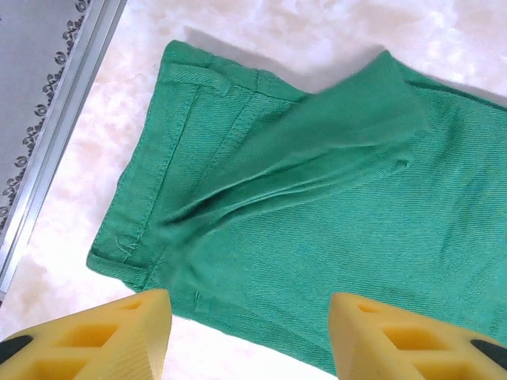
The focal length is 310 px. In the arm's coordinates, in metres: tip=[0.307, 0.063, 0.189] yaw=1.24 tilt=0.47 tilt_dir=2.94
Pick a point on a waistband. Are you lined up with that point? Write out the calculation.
Waistband: pixel (146, 182)
Where the gripper would land: (263, 236)
Error right in the picture ≈ -0.101 m
Error up in the picture ≈ 0.045 m
Picture right, in the arm's axes = (cos(yaw), sin(yaw)) = (cos(1.24), sin(1.24)) = (0.325, 0.946)
Picture up, in the arm's axes = (-sin(yaw), cos(yaw)) = (-0.946, 0.325)
Move = error right * picture right + error up * picture up = -0.101 * (0.325, 0.946) + 0.045 * (-0.946, 0.325) = (-0.075, -0.081) m
New position = tip + move = (0.307, 0.063) + (-0.075, -0.081) = (0.232, -0.018) m
Length of the move = sqrt((-0.075)^2 + (-0.081)^2) = 0.110 m
Lined up (within 0.02 m)? 0.110 >= 0.02, so no
